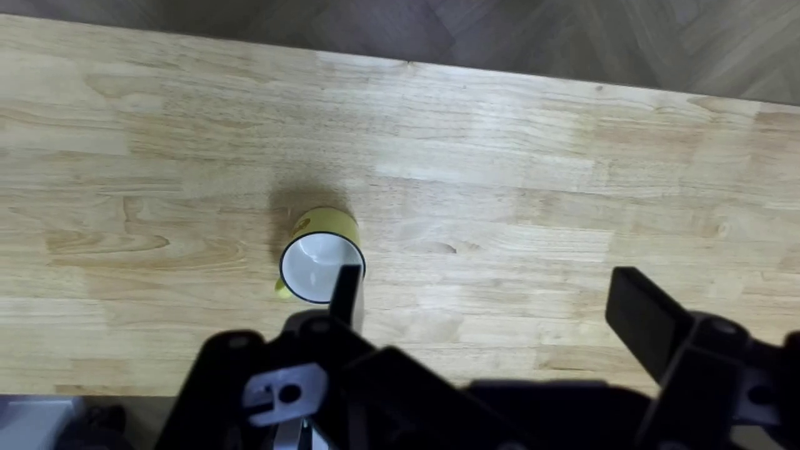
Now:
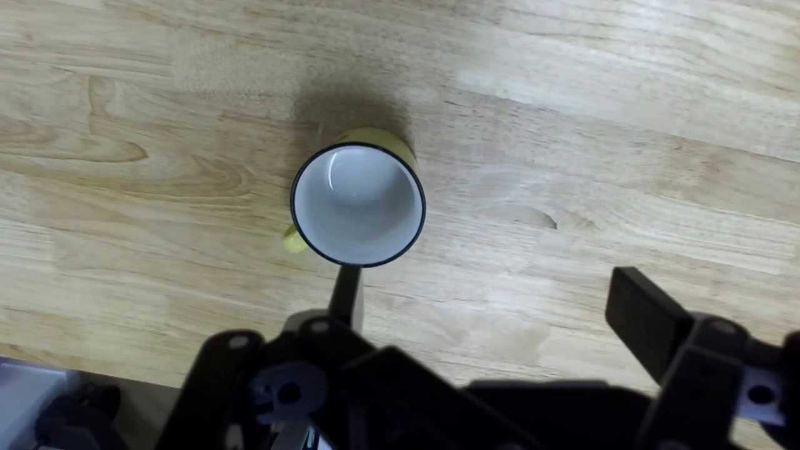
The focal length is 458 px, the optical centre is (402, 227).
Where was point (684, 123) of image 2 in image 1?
[524, 179]
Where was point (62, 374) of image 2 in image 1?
[69, 402]
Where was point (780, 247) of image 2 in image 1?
[599, 245]
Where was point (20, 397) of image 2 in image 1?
[35, 429]
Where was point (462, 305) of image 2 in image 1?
[402, 310]
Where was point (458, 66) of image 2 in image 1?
[375, 162]
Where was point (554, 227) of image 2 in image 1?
[454, 252]
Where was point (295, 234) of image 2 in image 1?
[283, 287]
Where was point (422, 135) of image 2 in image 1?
[359, 207]
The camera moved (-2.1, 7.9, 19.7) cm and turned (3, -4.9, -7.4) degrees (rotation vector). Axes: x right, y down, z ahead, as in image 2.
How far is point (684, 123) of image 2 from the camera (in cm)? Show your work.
Match in image 1: (524, 179)
Lens distortion: small
Corrected for the turn = (524, 179) rotated by (-3, 4.9, 7.4) degrees = (570, 221)
Shift in x = 570 - 684 = -114 px
Pixels from centre = 570 - 402 = 168 px
Depth = (focal length · move right - pixels from centre · move ahead) / shift = (458 · (-2.1) - 168 · 19.7) / (-114) = (-961.8 - 3309.6) / (-114) = -4271.4 / (-114) = 37.5 cm
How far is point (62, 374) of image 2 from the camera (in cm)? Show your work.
Match in image 1: (69, 402)
Lens distortion: small
Corrected for the turn = (69, 402) rotated by (-3, 4.9, 7.4) degrees = (100, 378)
Shift in x = 100 - 62 = 38 px
Pixels from centre = 100 - 402 = -302 px
Depth = (focal length · move right - pixels from centre · move ahead) / shift = (458 · (-2.1) - (-302) · 19.7) / 38 = (-961.8 - (-5949.4)) / 38 = 4987.6 / 38 = 131.3 cm
